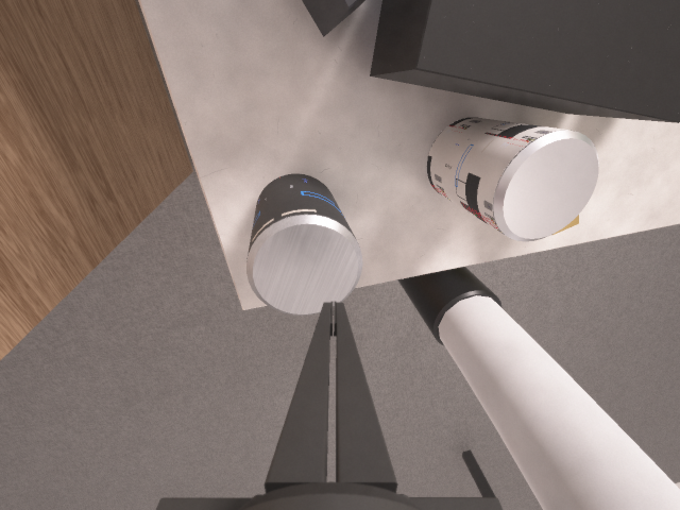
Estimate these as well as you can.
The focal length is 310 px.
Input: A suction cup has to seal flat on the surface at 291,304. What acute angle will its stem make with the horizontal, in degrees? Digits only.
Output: 90
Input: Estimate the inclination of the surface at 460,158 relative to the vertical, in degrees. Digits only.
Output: 0
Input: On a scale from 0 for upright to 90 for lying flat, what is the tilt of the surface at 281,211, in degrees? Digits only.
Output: 0
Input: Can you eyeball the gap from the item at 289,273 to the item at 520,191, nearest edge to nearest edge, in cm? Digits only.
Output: 9.1
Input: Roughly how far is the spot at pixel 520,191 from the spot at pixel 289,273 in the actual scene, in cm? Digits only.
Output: 15.4
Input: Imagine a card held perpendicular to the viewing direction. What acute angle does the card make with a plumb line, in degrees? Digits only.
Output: 60
